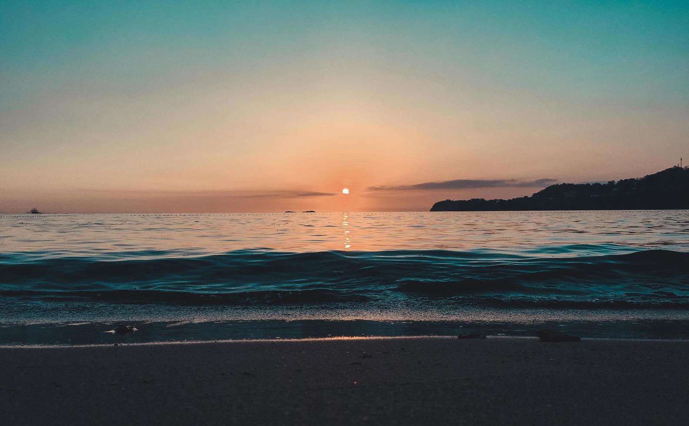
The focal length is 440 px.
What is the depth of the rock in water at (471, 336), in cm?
557.8
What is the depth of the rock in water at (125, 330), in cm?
633.6
